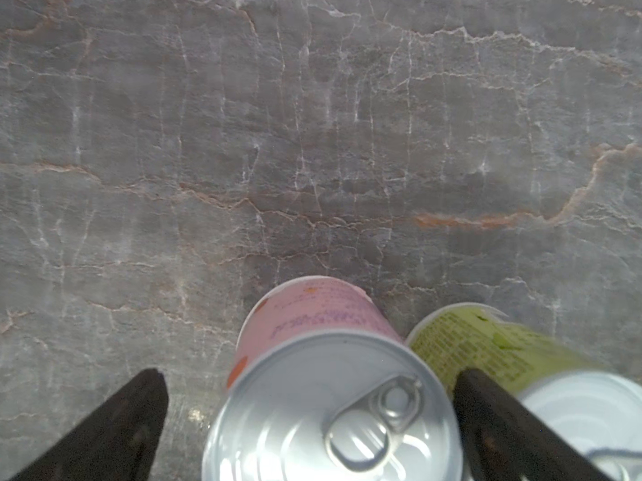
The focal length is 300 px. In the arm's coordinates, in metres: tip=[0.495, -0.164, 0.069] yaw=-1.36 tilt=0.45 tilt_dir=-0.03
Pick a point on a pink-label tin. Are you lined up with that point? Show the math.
Pink-label tin: at (314, 315)
Where the gripper would land: (305, 384)
Gap right in the picture ≈ 0.003 m
Gap up in the picture ≈ 0.020 m
Picture right, in the arm's axes = (cos(yaw), sin(yaw)) = (cos(-1.36), sin(-1.36)) = (0.209, -0.978)
Picture up, in the arm's axes = (-sin(yaw), cos(yaw)) = (0.978, 0.209)
Move = gap right * picture right + gap up * picture up = 0.003 * (0.209, -0.978) + 0.020 * (0.978, 0.209) = (0.020, 0.001) m
Goal = tip + move = (0.495, -0.164) + (0.020, 0.001) = (0.515, -0.163) m
Distance to move = sqrt(0.020^2 + 0.001^2) = 0.02002 m
Lined up (within 0.02 m)? 0.02002 >= 0.02, so no
